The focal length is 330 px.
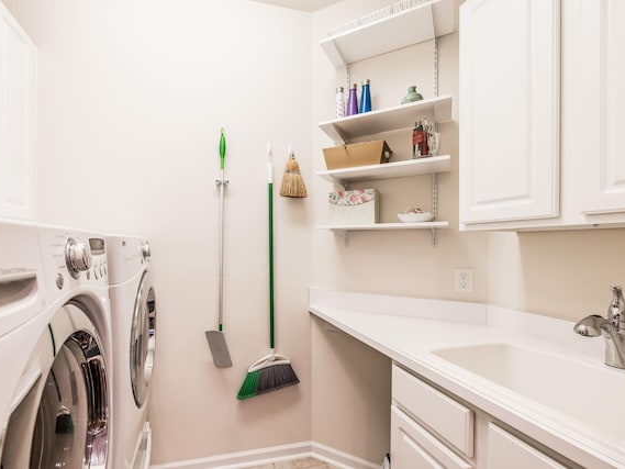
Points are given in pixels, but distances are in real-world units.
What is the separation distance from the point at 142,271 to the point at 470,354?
4.30 ft

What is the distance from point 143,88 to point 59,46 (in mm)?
427

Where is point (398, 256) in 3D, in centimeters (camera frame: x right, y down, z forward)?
(46, 12, 181)

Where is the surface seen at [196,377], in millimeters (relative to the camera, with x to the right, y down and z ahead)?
(-650, 793, 1813)

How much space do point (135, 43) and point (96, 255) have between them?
5.03ft

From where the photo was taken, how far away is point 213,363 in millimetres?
1829

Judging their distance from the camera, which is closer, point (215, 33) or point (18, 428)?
point (18, 428)

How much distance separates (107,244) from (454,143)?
61.5 inches

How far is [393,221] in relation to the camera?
181 centimetres

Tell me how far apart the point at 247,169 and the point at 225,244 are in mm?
454

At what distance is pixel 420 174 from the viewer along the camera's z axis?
5.69 ft

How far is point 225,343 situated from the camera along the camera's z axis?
1836mm

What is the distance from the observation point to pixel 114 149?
173cm

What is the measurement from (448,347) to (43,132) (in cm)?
212

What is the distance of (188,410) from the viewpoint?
5.90ft

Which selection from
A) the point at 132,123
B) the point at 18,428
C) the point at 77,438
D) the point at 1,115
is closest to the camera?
the point at 18,428

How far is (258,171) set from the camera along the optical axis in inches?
76.3

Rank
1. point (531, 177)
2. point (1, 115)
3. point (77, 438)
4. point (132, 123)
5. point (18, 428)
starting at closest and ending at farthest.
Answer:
1. point (18, 428)
2. point (77, 438)
3. point (531, 177)
4. point (1, 115)
5. point (132, 123)

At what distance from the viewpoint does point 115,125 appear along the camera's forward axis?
1733 mm

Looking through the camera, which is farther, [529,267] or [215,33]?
[215,33]

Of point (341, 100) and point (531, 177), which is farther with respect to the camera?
point (341, 100)

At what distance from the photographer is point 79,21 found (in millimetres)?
1683

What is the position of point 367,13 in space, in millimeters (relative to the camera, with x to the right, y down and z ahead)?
(310, -1260, 1896)
